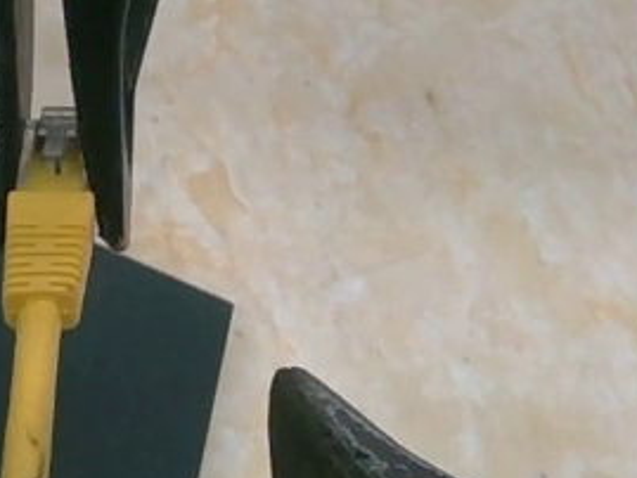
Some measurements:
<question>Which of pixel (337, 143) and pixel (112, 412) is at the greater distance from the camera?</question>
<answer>pixel (337, 143)</answer>
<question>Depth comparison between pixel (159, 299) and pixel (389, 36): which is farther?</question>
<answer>pixel (389, 36)</answer>
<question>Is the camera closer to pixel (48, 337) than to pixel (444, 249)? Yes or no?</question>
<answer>yes</answer>
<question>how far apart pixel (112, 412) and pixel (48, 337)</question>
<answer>approx. 24 centimetres</answer>
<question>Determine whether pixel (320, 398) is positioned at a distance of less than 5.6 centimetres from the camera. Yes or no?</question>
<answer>no</answer>
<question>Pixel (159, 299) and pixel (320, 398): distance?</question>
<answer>approx. 28 centimetres</answer>
